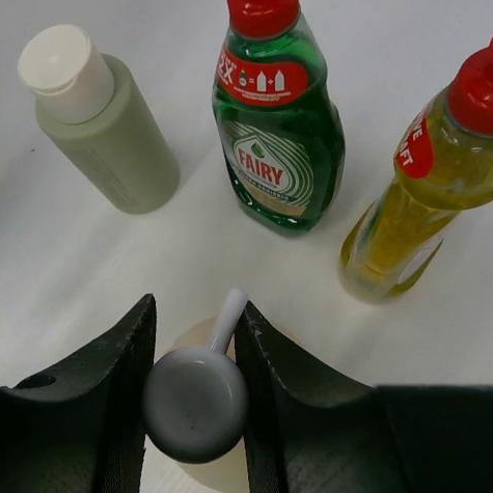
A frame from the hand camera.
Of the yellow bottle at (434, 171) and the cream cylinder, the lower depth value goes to the yellow bottle.
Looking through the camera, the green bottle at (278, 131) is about 8.5 in away.
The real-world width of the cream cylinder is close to 2.6 in.
